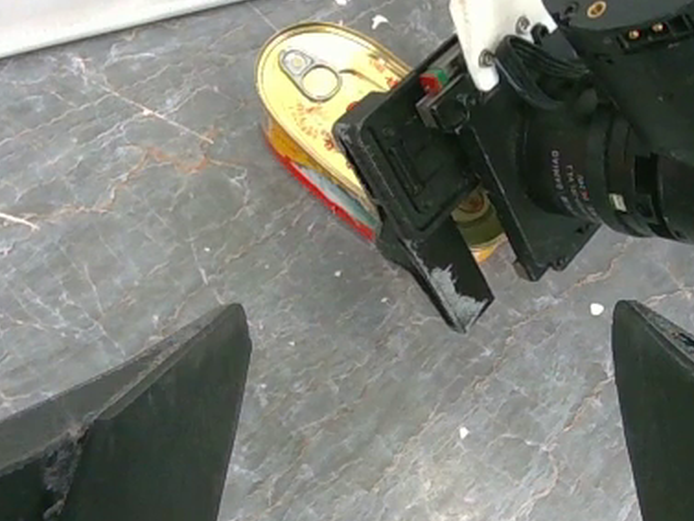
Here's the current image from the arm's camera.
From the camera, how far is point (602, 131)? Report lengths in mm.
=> Depth: 208 millimeters.
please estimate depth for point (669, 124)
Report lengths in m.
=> The camera is 0.151 meters from point (669, 124).
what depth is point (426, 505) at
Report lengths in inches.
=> I'd estimate 12.8 inches.
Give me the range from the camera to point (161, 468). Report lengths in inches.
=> Roughly 4.2 inches from the viewpoint.
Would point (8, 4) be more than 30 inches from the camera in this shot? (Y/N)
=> N
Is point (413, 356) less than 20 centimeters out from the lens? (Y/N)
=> N
